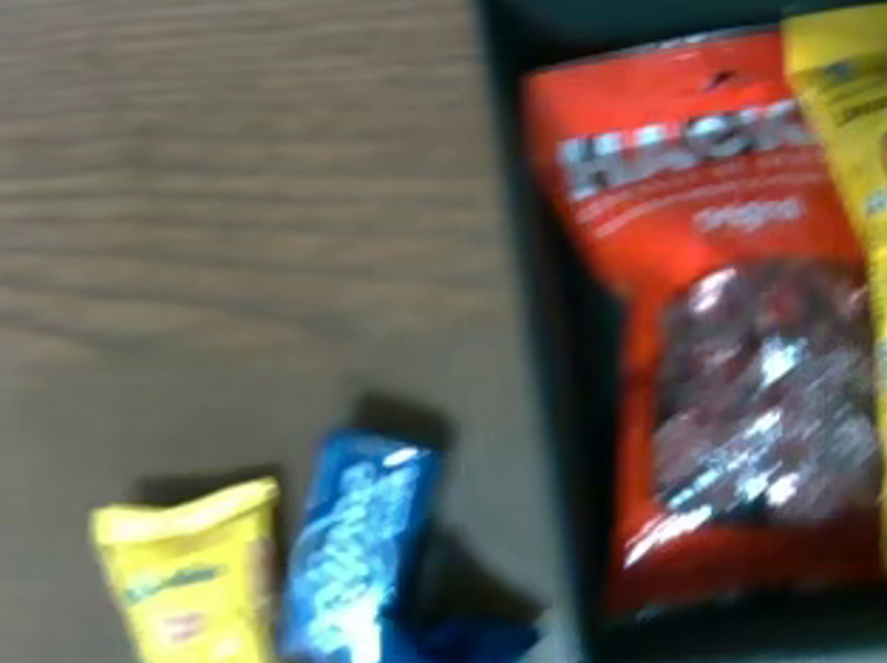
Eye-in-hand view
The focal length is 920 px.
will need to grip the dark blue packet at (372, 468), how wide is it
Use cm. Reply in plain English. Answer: The breadth of the dark blue packet at (372, 468) is about 3.6 cm.
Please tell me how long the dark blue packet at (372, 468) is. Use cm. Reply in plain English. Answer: In the real world, the longest dimension of the dark blue packet at (372, 468) is about 7.7 cm.
